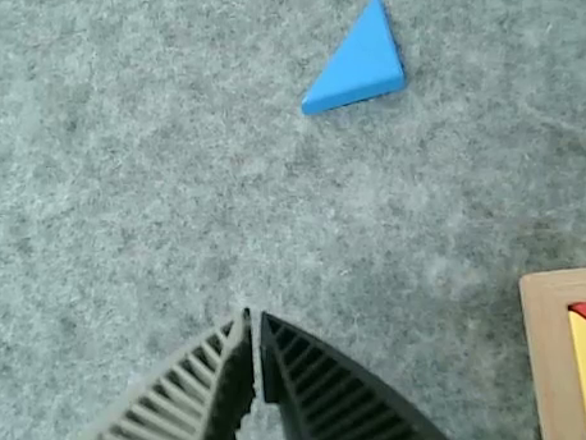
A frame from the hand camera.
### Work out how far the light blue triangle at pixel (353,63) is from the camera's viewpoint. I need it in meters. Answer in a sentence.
The camera is separated from the light blue triangle at pixel (353,63) by 0.185 meters.

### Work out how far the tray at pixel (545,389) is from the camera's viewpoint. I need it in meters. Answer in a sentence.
The camera is separated from the tray at pixel (545,389) by 0.146 meters.

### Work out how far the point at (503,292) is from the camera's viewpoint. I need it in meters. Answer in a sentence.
The camera is separated from the point at (503,292) by 0.158 meters.

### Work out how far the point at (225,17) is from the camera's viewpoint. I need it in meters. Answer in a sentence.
The camera is separated from the point at (225,17) by 0.204 meters.

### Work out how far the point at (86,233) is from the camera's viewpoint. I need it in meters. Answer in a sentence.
The camera is separated from the point at (86,233) by 0.192 meters.

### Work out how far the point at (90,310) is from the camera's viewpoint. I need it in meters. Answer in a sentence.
The camera is separated from the point at (90,310) by 0.184 meters.

